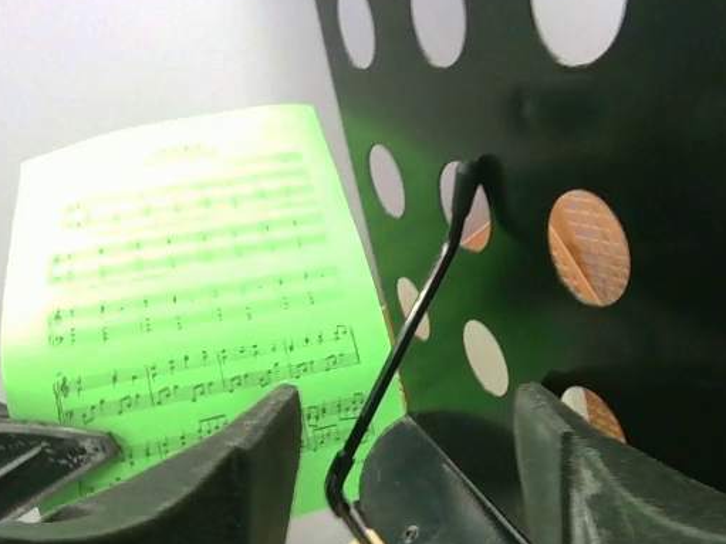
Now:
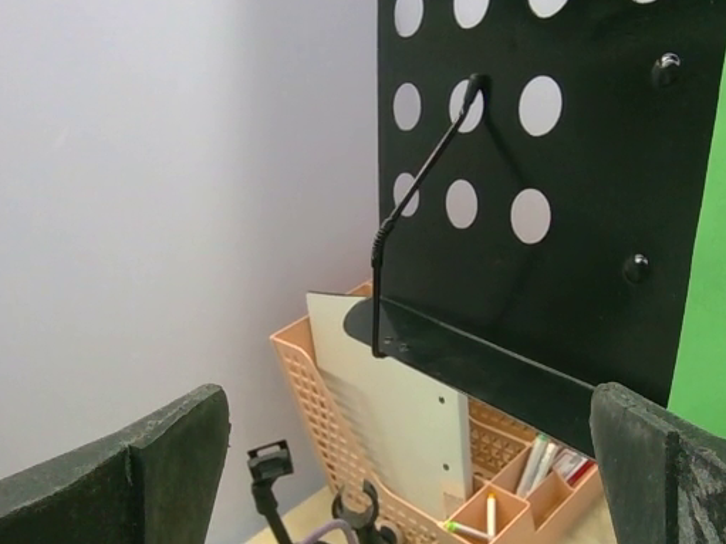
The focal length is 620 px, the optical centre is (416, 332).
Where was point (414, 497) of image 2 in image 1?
hidden
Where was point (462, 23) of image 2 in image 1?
[432, 58]
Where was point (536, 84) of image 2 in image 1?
[576, 202]
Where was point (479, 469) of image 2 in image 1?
hidden
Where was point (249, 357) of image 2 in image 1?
hidden
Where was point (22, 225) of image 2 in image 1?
hidden
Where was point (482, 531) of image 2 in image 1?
hidden
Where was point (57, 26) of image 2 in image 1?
[57, 29]
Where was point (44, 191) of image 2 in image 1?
hidden
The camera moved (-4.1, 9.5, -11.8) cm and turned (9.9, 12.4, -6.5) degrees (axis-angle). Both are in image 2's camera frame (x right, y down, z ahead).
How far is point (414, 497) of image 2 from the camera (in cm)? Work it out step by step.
In image 1: hidden, so can't triangulate
Depth: about 78.6 cm
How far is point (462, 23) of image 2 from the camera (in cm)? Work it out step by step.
In image 1: (432, 58)
Lens distortion: small
Corrected for the turn = (432, 58) rotated by (-9.9, -12.4, 6.5) degrees = (323, 172)
Shift in y = 172 - 23 = 149 px
Pixels from centre = 172 - 332 = -160 px
Depth = (focal length * move down - pixels from centre * move ahead) / shift = (620 * 9.5 - (-160) * (-11.8)) / 149 = (5890 - 1888) / 149 = 4002 / 149 = 26.9 cm
